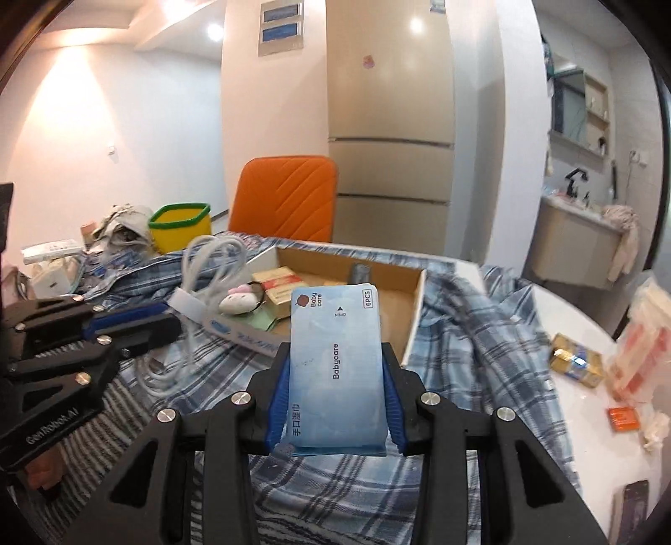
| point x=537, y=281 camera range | 133.7 cm |
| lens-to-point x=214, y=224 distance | 312.1 cm |
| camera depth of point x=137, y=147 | 175.2 cm |
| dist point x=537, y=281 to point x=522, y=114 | 109.8 cm |
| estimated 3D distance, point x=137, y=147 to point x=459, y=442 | 300.5 cm |
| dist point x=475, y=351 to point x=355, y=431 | 20.4 cm |
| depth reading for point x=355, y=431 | 8.9 cm |
